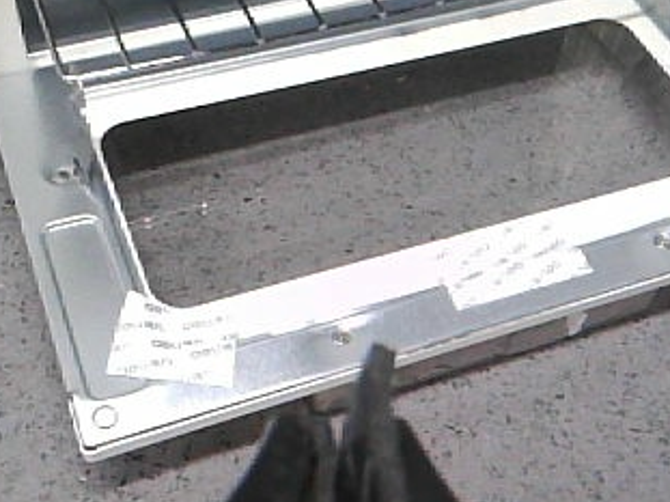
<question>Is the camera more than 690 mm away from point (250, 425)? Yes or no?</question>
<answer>No</answer>
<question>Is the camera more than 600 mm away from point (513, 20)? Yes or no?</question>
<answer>No</answer>
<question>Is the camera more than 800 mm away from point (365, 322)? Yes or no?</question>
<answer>No</answer>
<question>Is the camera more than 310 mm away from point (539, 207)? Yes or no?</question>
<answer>Yes</answer>
